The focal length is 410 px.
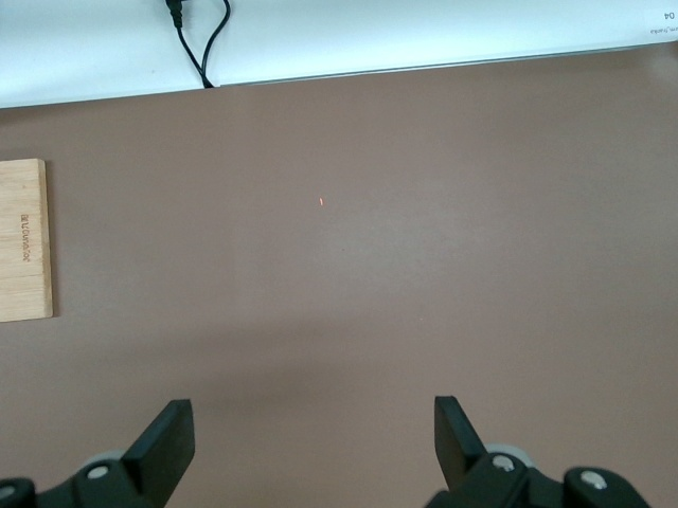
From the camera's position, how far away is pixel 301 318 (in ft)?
2.003

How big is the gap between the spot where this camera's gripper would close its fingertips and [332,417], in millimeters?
474

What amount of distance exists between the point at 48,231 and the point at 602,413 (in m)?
0.872

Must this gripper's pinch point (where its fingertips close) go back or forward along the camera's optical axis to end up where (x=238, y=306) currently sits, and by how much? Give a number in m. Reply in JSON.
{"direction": "forward", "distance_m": 0.447}

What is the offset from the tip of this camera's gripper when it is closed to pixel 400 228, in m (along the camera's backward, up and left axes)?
(-0.455, 0.101, -0.100)

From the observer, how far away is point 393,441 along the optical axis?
600 millimetres

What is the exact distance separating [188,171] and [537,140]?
53.8 cm

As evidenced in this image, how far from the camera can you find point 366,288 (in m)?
0.613

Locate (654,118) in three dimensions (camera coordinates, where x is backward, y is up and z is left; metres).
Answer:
(-0.629, 0.214, -0.484)

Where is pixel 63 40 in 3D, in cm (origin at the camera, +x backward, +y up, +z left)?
(-63.4, 33.6, 43.5)

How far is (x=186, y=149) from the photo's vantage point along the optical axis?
0.625 meters

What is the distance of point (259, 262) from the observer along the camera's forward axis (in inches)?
24.21

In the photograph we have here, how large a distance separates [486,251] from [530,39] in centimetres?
34.2

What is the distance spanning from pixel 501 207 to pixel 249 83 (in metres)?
0.432

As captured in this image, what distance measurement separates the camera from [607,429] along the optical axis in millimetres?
602

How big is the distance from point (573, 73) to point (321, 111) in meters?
0.398

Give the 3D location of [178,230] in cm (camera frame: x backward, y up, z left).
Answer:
(-61.7, 3.9, 24.6)

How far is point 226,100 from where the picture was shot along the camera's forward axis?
62.9cm

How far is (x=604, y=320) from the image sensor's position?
2.007 ft

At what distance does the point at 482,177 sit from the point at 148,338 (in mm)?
558

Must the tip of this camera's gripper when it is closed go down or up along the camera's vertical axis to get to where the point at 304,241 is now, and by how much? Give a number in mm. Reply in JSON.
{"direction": "up", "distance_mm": 81}

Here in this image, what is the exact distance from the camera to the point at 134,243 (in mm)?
616
